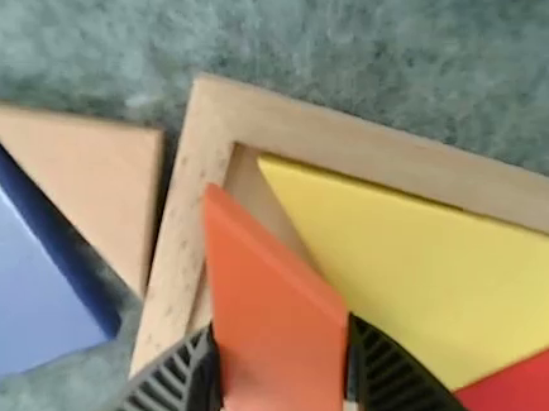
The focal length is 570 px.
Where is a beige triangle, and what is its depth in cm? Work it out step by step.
Location: (87, 177)
Edges: (53, 201), (136, 126)
Size in pixels = √((136 - 53)² + (201 - 126)²) = 112 px
True size ≈ 2.2 cm
Distance from the camera = focal length · true size / size in pixels = 570 · 2.2 / 112 = 11.2 cm
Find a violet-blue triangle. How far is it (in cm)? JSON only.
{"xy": [4, 291], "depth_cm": 11.4}
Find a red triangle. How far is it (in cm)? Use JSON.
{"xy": [542, 393], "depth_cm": 13.2}
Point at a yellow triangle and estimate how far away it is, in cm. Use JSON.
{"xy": [440, 280], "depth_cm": 11.9}
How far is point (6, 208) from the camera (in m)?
0.107
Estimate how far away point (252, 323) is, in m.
0.107
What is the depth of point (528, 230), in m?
0.114
